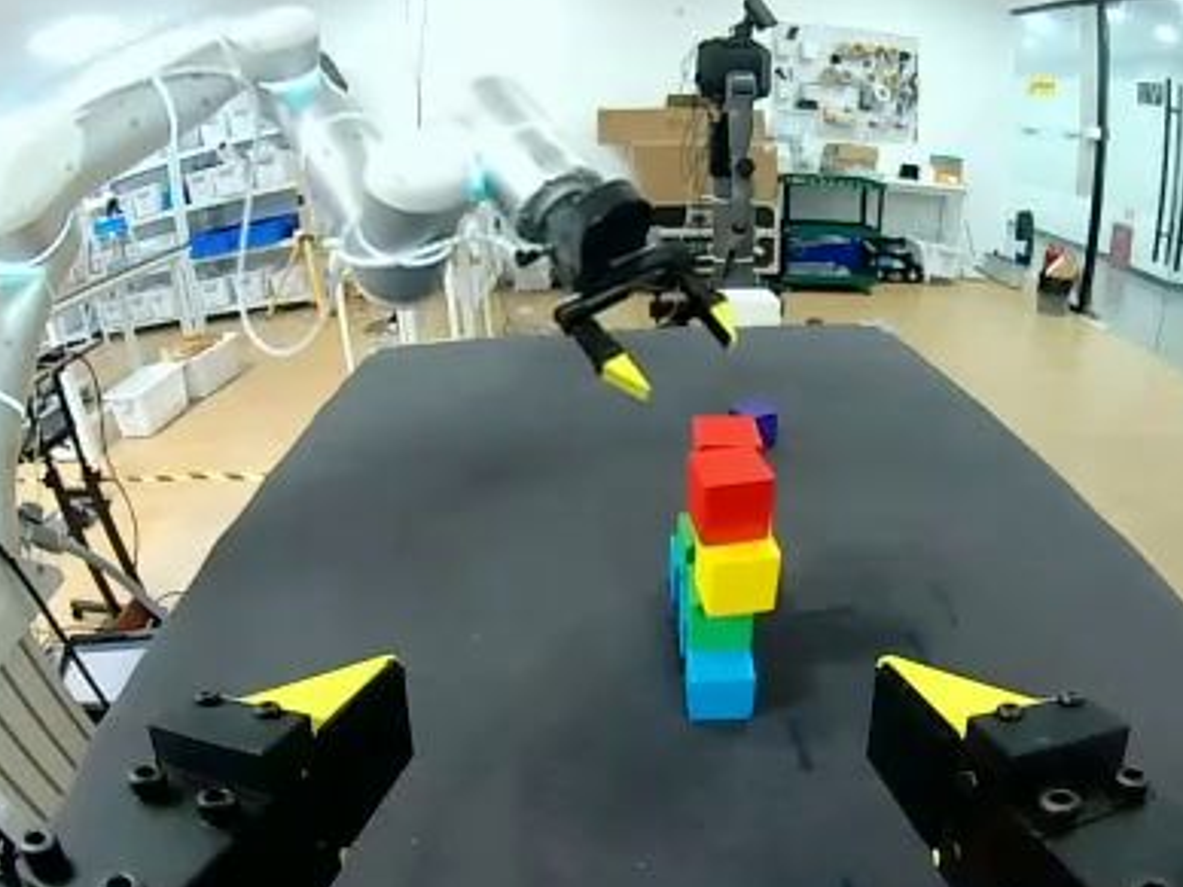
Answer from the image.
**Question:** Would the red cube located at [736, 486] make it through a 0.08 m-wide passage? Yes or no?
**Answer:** yes

